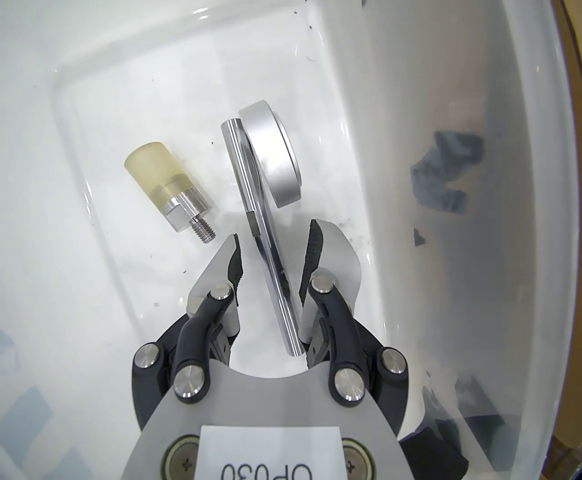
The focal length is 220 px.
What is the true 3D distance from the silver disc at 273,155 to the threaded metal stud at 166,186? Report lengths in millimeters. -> ~62 mm
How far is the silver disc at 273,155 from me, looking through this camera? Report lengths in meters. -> ~0.094 m
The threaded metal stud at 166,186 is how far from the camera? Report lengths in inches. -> ~4.6 in
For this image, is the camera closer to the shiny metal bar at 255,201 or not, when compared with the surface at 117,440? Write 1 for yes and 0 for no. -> 1
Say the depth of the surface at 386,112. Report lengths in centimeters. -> ~9.4 cm
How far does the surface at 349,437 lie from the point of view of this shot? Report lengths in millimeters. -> ~50 mm
